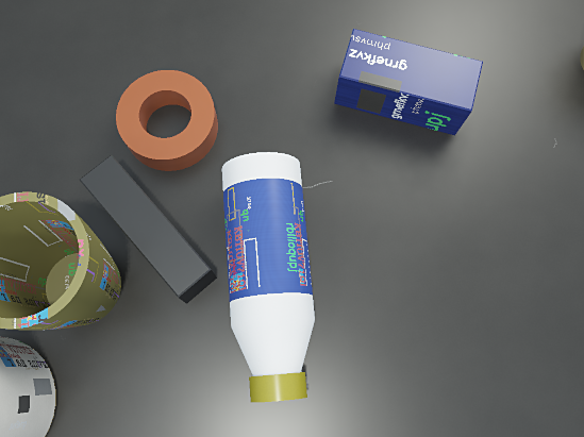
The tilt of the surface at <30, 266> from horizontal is 82°.
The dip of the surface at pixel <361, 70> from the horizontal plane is 0°.
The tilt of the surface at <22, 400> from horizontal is 90°.
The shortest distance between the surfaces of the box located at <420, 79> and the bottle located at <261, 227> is 56 mm.
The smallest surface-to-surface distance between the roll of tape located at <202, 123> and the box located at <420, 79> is 76 mm.
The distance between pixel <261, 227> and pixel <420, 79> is 131 mm.
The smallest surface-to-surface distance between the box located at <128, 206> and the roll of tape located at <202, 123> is 11 mm.
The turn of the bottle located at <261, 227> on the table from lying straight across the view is 85°.
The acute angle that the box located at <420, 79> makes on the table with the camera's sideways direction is 16°.
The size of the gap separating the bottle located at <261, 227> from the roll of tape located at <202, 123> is 23 mm.
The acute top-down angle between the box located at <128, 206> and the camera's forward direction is 44°.
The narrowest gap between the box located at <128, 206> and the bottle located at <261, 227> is 9 mm.
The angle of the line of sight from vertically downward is 16°.
